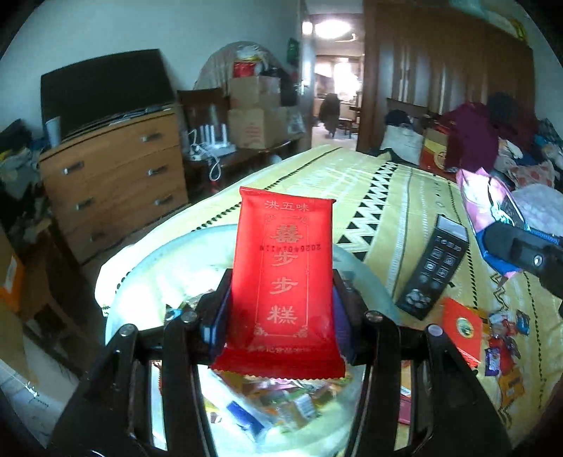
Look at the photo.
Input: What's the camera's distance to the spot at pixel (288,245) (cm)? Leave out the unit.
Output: 11.3
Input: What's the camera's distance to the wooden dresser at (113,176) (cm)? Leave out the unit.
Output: 77.0
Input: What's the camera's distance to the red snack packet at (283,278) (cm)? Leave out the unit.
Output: 10.3
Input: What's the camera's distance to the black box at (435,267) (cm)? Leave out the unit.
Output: 28.9
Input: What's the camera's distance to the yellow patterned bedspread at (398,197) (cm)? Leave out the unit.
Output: 75.6
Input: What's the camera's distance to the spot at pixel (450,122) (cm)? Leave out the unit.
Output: 112.6
